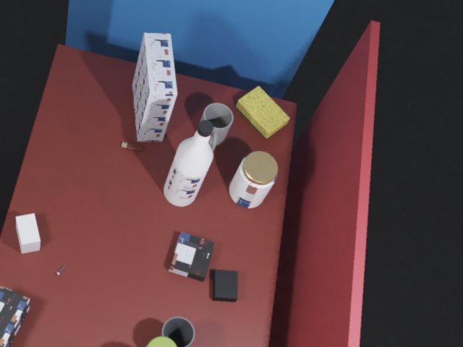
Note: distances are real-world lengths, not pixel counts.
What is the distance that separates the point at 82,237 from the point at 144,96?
13.16 inches

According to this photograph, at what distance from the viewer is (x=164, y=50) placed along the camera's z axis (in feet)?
5.846

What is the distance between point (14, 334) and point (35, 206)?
29.2 cm

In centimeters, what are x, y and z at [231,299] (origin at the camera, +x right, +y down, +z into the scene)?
(-0.1, 27.2, 177.1)

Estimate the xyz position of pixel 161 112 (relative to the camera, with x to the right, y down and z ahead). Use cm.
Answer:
(-15.3, -13.4, 180.3)

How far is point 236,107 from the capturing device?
2008mm

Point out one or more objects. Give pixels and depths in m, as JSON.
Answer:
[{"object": "cup", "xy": [179, 331], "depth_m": 1.695}, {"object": "bottle", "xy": [189, 166], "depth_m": 1.695}]

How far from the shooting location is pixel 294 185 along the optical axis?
2.147 m

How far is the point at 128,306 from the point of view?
173.1 centimetres

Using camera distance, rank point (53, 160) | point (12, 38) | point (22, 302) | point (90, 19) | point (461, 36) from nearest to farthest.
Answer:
point (22, 302)
point (53, 160)
point (90, 19)
point (12, 38)
point (461, 36)

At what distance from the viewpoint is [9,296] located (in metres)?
1.605

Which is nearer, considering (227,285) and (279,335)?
(227,285)

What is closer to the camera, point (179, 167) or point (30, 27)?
point (179, 167)

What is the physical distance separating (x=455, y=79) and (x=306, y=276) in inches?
75.67

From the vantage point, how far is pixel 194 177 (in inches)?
68.22

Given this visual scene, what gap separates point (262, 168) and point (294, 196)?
1.086 feet

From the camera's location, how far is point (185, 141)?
1.700 meters

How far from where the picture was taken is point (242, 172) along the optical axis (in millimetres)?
1801
